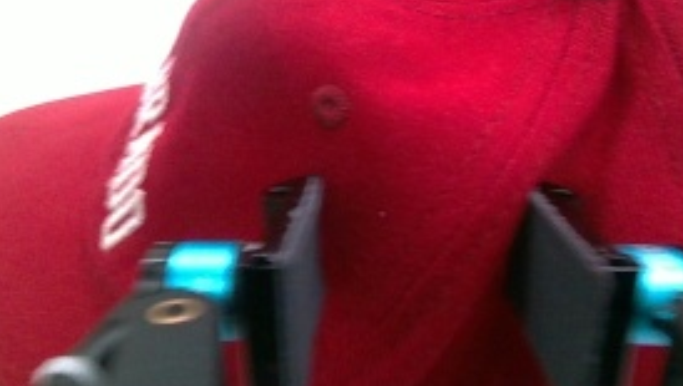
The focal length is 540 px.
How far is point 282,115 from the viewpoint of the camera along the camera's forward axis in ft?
0.304

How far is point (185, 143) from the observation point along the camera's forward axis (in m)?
0.103

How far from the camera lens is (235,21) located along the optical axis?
9.5cm

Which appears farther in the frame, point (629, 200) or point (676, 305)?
point (629, 200)

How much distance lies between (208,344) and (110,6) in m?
0.301

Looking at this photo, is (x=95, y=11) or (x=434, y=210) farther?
(x=95, y=11)

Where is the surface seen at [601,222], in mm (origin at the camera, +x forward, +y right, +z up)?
(89, 44, -5)

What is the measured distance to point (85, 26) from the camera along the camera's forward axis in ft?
0.983

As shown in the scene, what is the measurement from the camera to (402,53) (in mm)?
105

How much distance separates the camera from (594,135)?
3.95 inches

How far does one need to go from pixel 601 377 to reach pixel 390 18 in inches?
2.96

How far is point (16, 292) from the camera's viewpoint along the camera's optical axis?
0.149 metres

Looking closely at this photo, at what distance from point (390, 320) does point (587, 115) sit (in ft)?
0.177

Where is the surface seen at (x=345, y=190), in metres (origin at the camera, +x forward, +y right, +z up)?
(0.090, 0.001, 0.000)

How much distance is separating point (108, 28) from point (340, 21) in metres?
0.233

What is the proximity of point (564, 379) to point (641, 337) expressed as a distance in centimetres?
1.3

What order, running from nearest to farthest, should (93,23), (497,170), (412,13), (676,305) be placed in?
1. (676,305)
2. (497,170)
3. (412,13)
4. (93,23)

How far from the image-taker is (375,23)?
10.7 cm

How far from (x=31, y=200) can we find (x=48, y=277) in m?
0.030

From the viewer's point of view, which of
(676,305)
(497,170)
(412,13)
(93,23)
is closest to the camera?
(676,305)

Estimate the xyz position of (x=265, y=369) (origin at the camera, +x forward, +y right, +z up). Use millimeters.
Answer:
(75, -10, -24)

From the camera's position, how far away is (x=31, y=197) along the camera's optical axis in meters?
0.167
